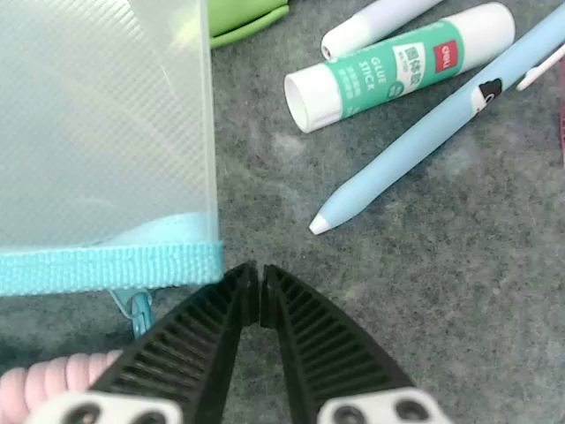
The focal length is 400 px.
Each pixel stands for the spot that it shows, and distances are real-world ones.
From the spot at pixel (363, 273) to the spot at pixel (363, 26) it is 0.09 meters.
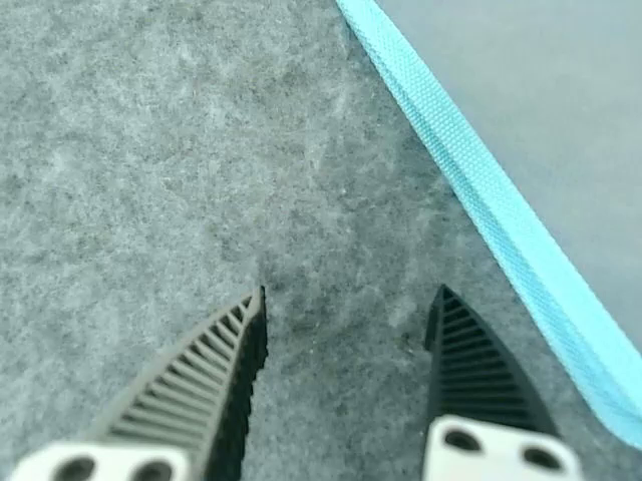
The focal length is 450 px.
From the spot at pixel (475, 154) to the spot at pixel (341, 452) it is 0.11 meters.
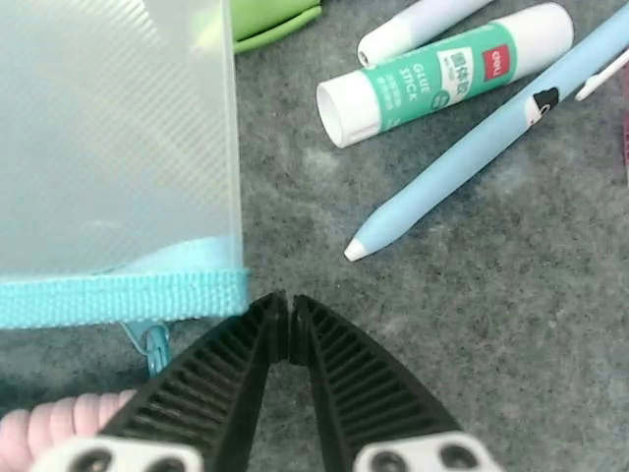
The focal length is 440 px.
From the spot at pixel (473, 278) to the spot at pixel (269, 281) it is 0.07 meters.
